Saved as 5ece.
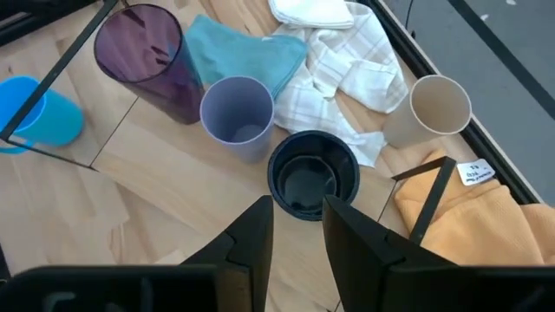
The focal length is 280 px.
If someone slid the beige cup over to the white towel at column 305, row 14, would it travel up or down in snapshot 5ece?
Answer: up
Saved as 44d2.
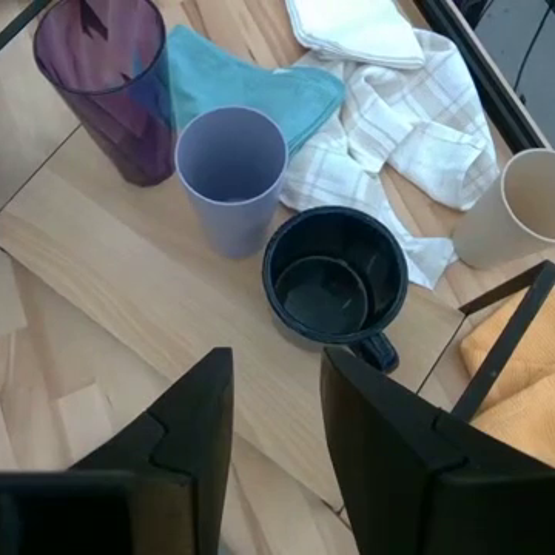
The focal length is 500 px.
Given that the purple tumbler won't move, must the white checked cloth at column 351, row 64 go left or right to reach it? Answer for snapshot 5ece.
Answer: left
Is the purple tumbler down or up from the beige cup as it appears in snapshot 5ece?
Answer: up
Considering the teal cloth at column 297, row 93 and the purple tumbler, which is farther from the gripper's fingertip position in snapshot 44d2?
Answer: teal cloth
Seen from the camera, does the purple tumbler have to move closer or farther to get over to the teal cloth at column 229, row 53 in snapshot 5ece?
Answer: farther
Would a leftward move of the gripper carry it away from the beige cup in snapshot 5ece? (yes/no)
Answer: yes
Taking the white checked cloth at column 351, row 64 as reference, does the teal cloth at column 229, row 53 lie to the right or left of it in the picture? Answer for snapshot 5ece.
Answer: left
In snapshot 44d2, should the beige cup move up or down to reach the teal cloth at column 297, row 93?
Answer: up
